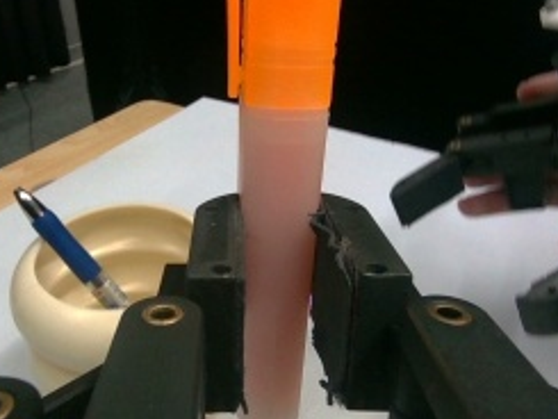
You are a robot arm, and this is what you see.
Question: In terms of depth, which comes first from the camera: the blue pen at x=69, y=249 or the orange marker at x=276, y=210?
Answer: The orange marker

